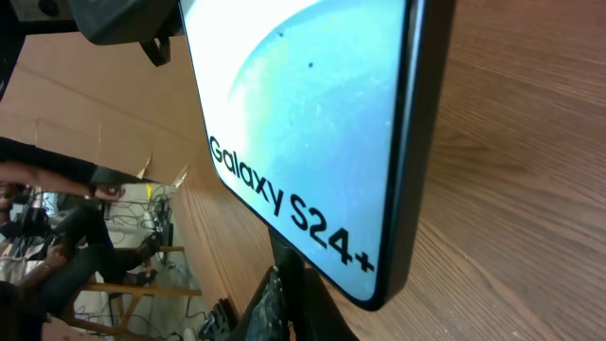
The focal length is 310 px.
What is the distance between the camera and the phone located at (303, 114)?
2.1 in, roughly.

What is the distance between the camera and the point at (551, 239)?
12.4 in, roughly.

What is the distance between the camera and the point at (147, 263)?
83.1 in, roughly.

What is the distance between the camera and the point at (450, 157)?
16.1 in, roughly.

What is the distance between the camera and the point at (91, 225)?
74.8 in, roughly.

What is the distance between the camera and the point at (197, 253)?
28.6 in, roughly.

